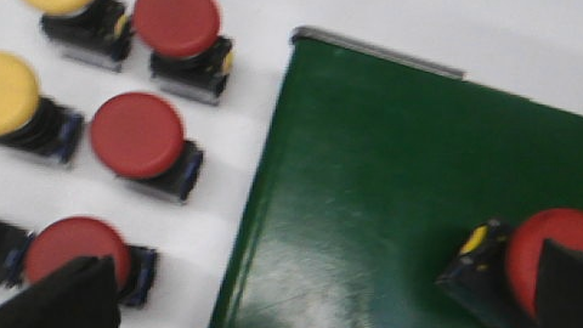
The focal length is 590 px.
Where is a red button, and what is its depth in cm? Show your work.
Position in the image: (175, 12)
Endpoints: (132, 18), (219, 18)
Span in the image = 219 - 132 = 87 px
True span ≈ 3.7 cm
Depth = focal length * true span / span in the image = 590 * 3.7 / 87 = 25.1 cm
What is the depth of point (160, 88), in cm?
32.0
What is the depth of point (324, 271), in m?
0.246
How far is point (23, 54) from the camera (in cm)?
32.5
